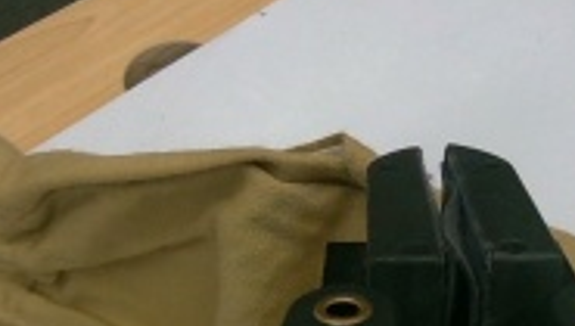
The surface at (268, 221) lies at roughly 19 cm from the camera.
From where the picture was taken, the surface at (4, 240) is about 21 cm away.
The camera sees the surface at (150, 17) at a depth of 39 cm.
The distance between the lens and the surface at (284, 91) is 32 cm.
